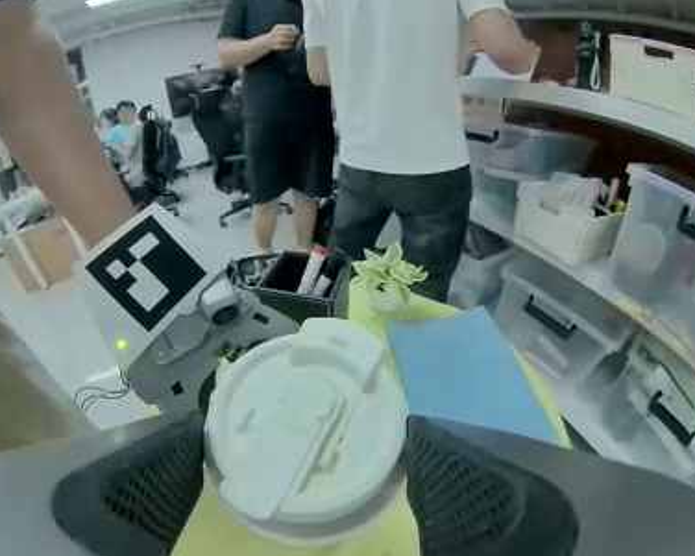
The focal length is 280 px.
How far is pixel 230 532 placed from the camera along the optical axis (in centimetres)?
18.7

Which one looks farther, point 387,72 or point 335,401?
point 387,72

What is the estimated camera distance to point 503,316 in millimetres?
944

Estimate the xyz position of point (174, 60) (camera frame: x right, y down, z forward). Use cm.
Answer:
(-247.0, -333.1, 307.7)

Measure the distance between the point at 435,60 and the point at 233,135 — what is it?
76.77 inches

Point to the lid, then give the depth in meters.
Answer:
(304, 422), 0.089 meters

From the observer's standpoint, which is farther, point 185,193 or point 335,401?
point 185,193

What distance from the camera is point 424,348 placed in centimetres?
36.3

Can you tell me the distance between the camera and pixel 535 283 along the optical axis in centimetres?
80.2

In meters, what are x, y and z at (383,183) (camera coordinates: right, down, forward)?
(0.095, -0.241, 0.705)

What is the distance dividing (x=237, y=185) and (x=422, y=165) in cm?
183.1

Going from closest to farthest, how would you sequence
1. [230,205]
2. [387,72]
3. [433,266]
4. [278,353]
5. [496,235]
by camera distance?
[278,353] → [387,72] → [433,266] → [496,235] → [230,205]

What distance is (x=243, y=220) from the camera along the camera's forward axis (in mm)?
2313

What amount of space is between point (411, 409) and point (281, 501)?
24.6 centimetres

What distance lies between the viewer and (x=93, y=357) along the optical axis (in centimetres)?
116.8

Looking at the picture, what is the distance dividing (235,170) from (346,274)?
2.045 metres

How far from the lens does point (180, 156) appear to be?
7.076 feet

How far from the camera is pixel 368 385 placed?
0.103 m
